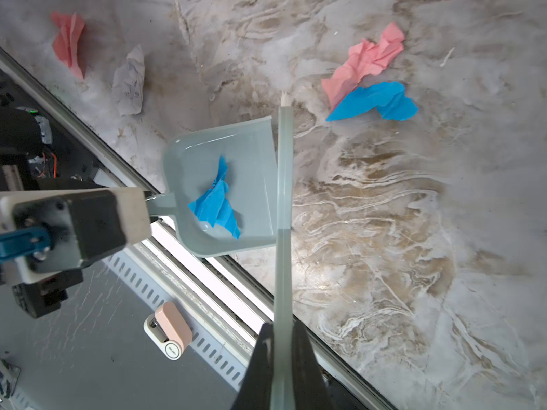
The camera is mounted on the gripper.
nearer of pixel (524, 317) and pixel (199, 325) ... pixel (524, 317)
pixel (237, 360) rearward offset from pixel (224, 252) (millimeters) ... 68
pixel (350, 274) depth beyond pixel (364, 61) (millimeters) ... 43
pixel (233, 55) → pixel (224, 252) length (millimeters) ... 210
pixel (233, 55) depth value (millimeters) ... 265
